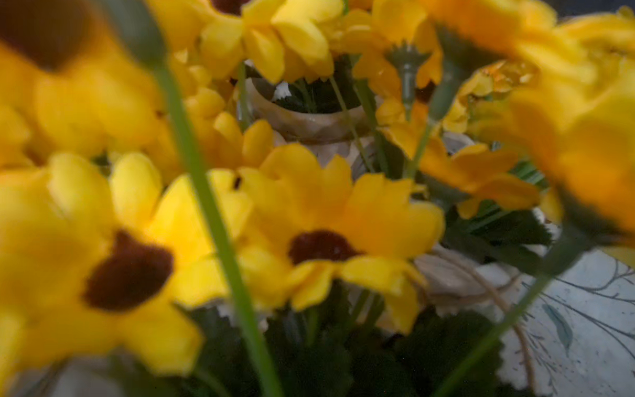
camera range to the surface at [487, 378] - 3.1 inches.
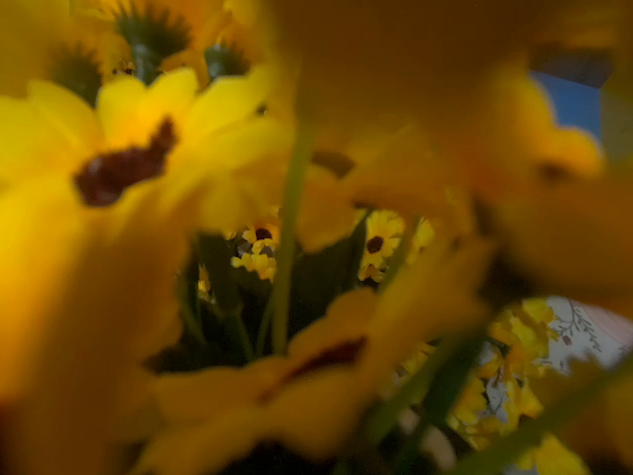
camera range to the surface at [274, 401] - 2.5 inches.
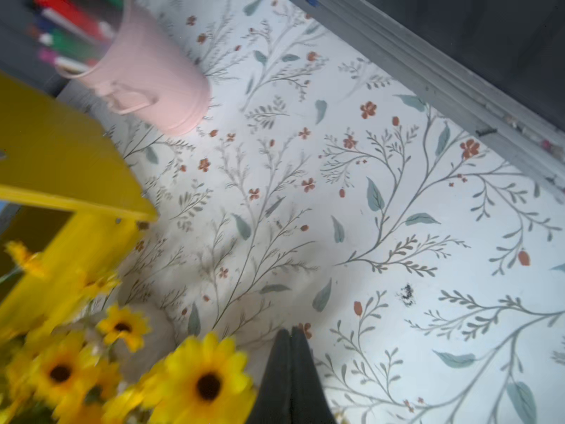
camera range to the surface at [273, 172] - 10.6 inches.
